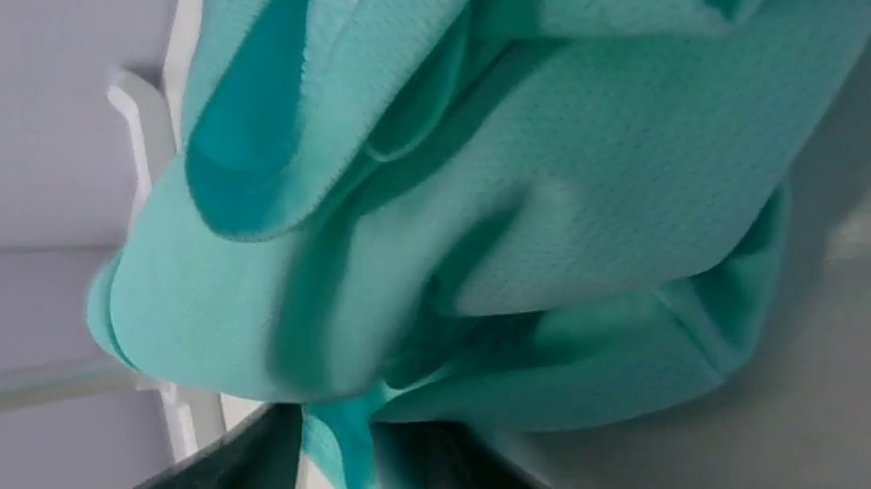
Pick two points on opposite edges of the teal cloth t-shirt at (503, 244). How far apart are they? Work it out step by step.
Real span ≈ 8.1 cm
Endpoints: (185, 139), (760, 330)
Apparent span = sqrt((760 - 185)^2 + (330 - 139)^2) = 606 px
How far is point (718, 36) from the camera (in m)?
0.06
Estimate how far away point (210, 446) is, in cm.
39.2
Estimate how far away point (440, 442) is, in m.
0.11
